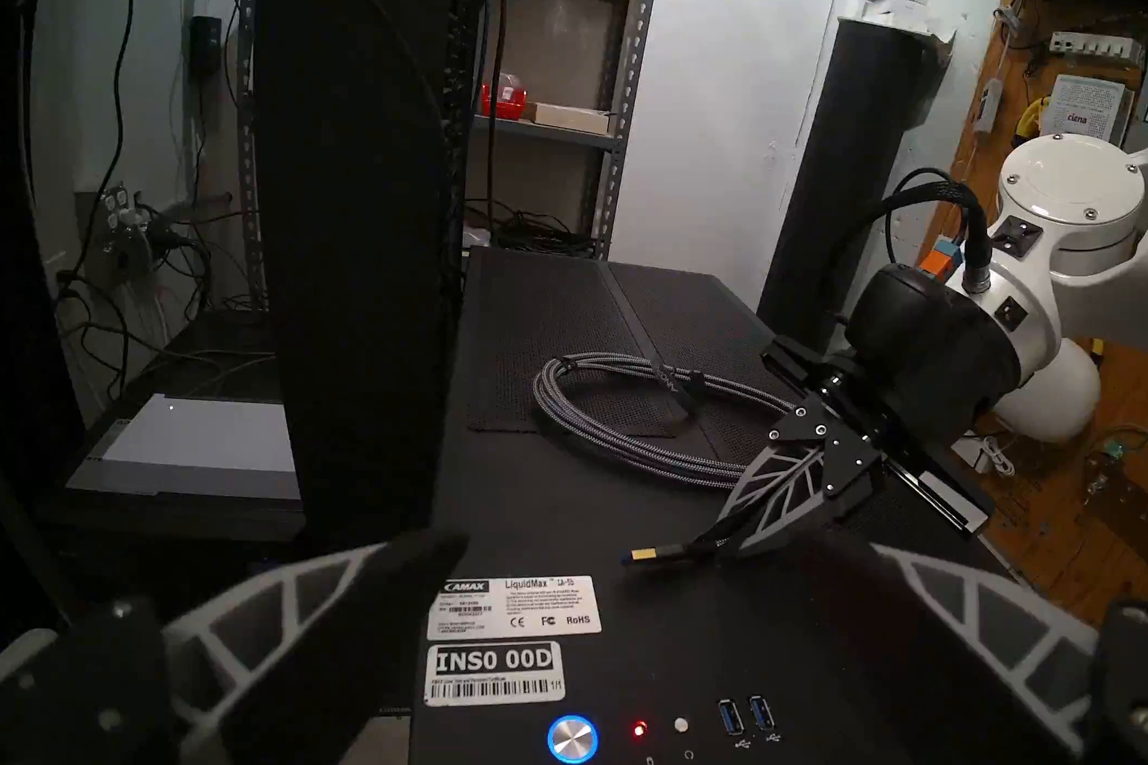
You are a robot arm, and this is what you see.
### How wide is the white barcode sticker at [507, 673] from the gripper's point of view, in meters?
0.02 meters

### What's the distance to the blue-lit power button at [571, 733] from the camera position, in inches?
7 inches or so.

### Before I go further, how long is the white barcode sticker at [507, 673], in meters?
My estimate is 0.05 meters.

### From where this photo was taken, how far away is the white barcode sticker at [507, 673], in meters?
Roughly 0.19 meters.

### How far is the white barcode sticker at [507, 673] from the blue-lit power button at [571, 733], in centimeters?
About 3 centimeters.

